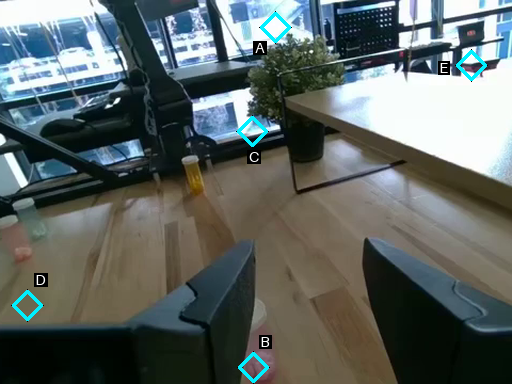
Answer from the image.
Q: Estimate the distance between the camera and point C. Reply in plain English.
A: Looking through the camera, point C is about 85.2 centimetres away.
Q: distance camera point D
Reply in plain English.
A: The scene depth at point D is 40.8 centimetres.
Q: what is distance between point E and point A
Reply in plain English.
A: A straight line from point E to point A would be 215.3 centimetres long.
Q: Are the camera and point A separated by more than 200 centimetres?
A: yes
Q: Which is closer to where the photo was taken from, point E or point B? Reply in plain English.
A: Looking at point E and point B, the camera sits closer to point B.
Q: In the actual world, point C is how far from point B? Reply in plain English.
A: The Euclidean distance from point C to point B measures 64.6 centimetres.
